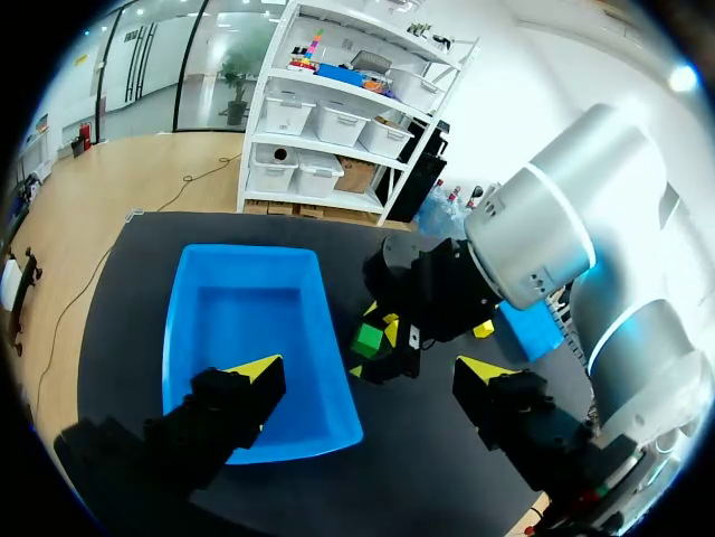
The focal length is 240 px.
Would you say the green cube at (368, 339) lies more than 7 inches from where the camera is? Yes
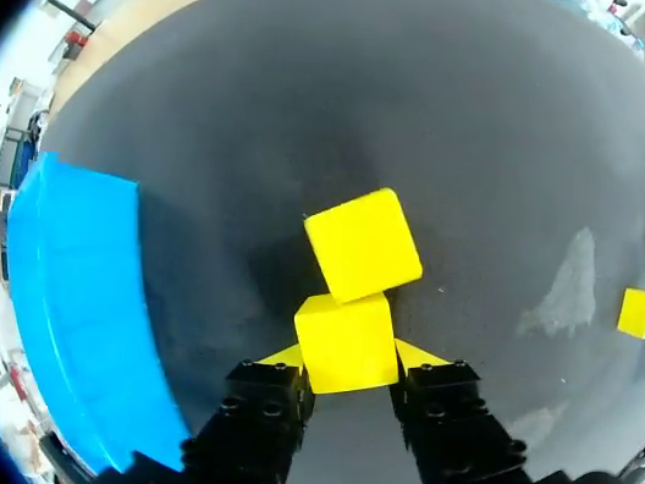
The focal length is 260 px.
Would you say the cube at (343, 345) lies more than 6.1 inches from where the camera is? No
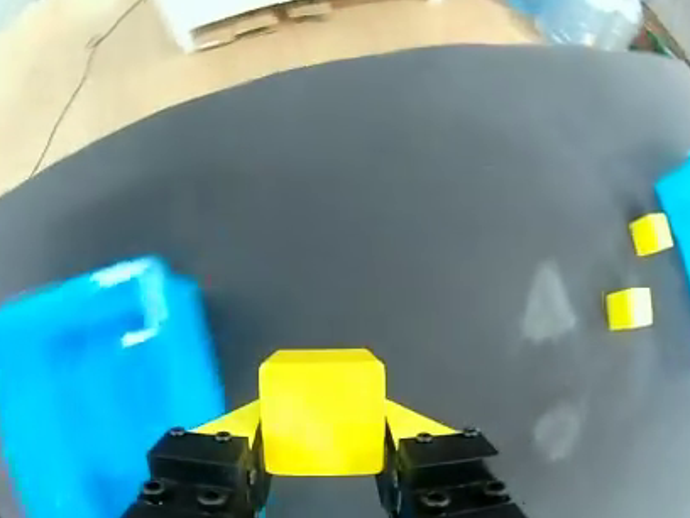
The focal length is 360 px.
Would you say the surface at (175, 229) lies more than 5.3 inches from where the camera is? Yes
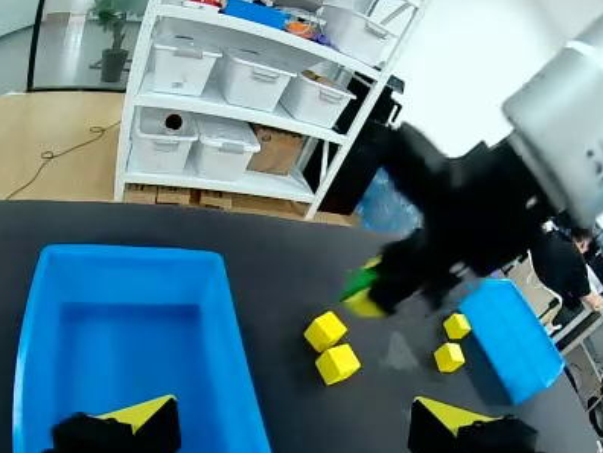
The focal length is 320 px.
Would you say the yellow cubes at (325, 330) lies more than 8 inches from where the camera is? Yes
